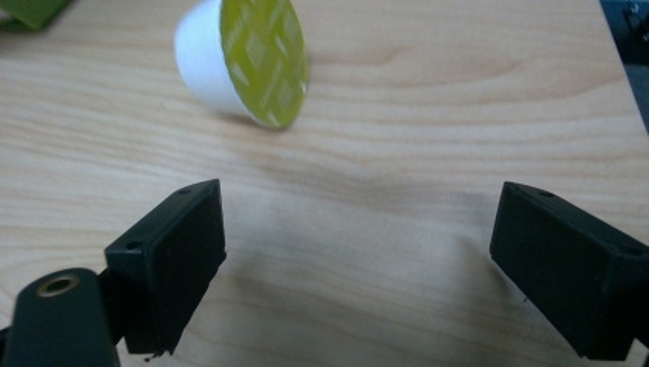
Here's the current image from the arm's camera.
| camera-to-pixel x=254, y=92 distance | 10.9 cm |
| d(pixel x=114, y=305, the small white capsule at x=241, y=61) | 7.4 cm |
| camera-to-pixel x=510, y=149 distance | 12.3 cm |
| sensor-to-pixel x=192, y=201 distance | 7.7 cm |
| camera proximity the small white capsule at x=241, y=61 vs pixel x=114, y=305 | pixel x=114, y=305 |
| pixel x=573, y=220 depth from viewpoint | 6.8 cm |
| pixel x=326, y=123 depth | 13.4 cm |
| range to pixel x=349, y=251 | 10.7 cm |
